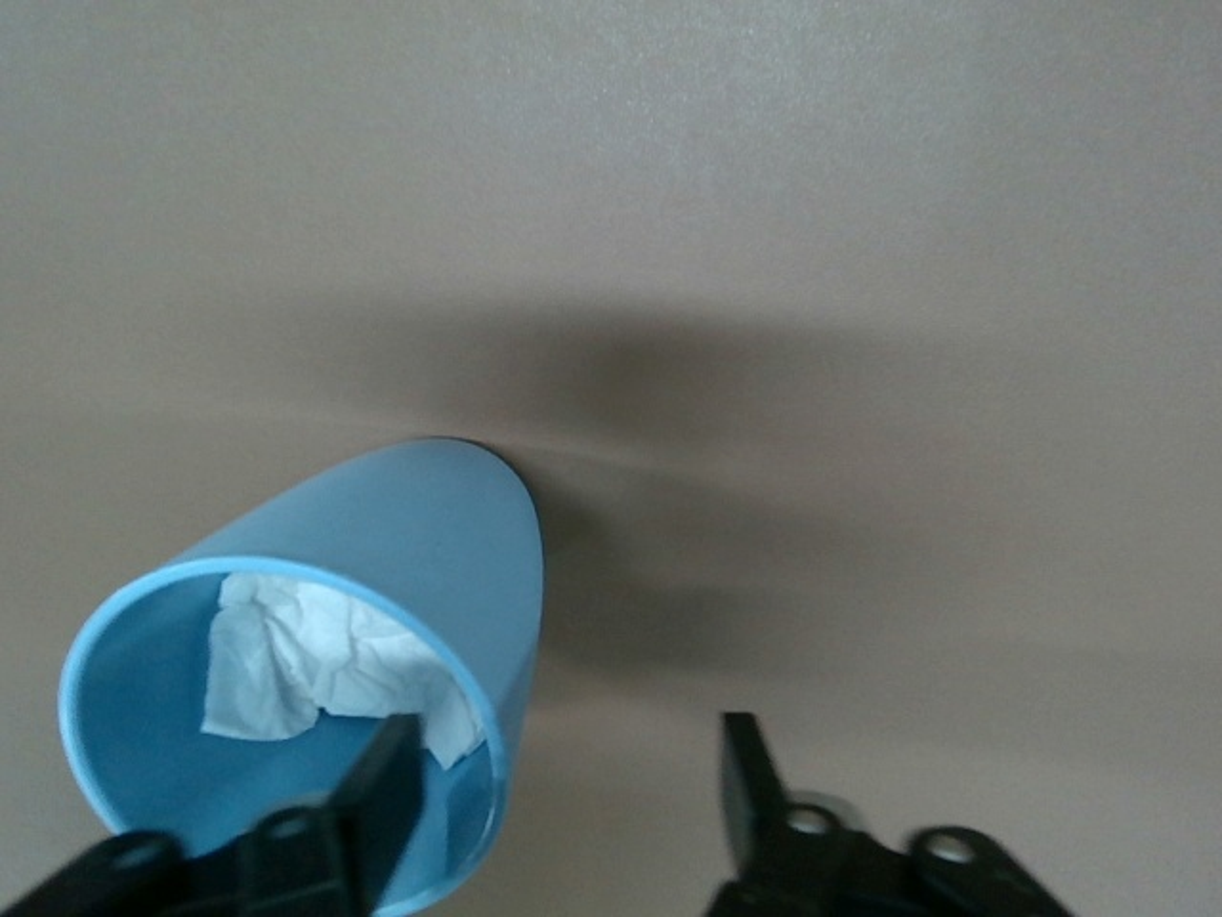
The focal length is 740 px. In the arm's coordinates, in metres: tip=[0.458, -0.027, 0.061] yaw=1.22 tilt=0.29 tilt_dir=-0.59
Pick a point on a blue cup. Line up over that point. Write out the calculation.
Blue cup: pixel (422, 526)
Going straight down, the gripper lands at: (598, 586)
Gap right in the picture ≈ -0.029 m
Gap up in the picture ≈ 0.052 m
Picture right, in the arm's axes = (cos(yaw), sin(yaw)) = (cos(1.22), sin(1.22)) = (0.344, 0.939)
Picture up, in the arm's axes = (-sin(yaw), cos(yaw)) = (-0.939, 0.344)
Move = gap right * picture right + gap up * picture up = -0.029 * (0.344, 0.939) + 0.052 * (-0.939, 0.344) = (-0.059, -0.009) m
Goal = tip + move = (0.458, -0.027) + (-0.059, -0.009) = (0.399, -0.036) m
Length of the move = sqrt((-0.059)^2 + (-0.009)^2) = 0.060 m
Lined up already (within 0.02 m)? 0.060 >= 0.02, so no
